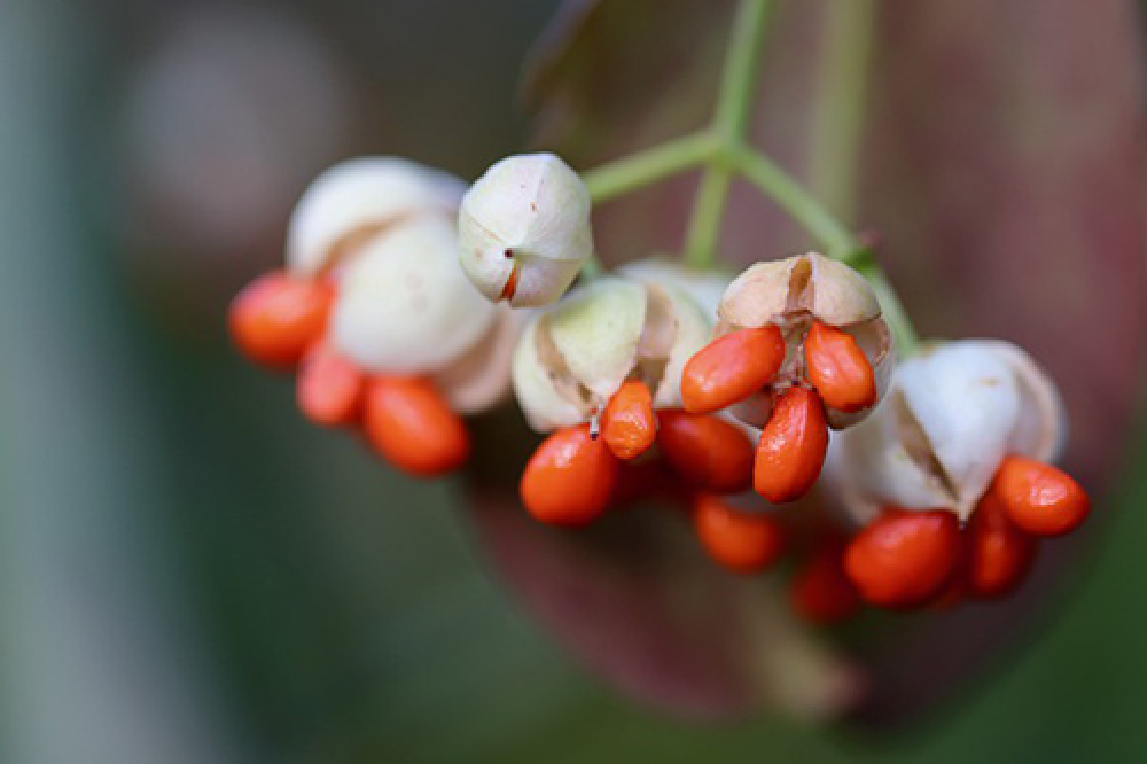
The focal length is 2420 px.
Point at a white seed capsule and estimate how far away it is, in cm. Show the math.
Pixel: (948, 430)
Endpoints: (836, 489), (1047, 377)
Size in the image = sqrt((1047 - 836)^2 + (489 - 377)^2) = 239 px
Real size: about 1.2 cm
Distance from the camera = focal length * real size / size in the image = 2420 * 1.2 / 239 = 12.2 cm
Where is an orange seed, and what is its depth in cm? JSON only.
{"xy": [792, 448], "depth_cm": 10.9}
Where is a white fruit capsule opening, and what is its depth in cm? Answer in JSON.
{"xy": [526, 230], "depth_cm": 11.2}
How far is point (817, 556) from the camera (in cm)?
12.9
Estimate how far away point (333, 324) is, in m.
0.13
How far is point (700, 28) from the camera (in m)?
0.14
